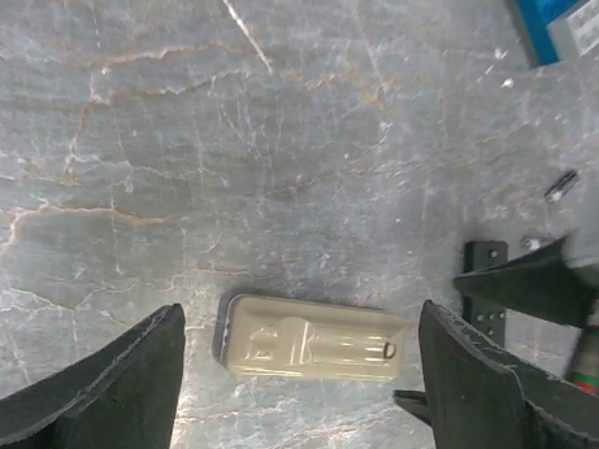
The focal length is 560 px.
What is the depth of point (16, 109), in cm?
29.2
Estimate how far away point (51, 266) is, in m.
0.305
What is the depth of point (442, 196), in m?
0.429
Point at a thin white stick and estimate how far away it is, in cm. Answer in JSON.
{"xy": [239, 22], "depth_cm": 34.6}
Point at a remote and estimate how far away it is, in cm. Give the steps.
Position in the image: (299, 326)
Edge pixels: (305, 378), (314, 303)
Size in the image = sqrt((314 - 305)^2 + (378 - 303)^2) = 76 px
Actual size: about 4.8 cm
Distance from the camera = focal length * actual size / size in the image = 560 * 4.8 / 76 = 35.4 cm
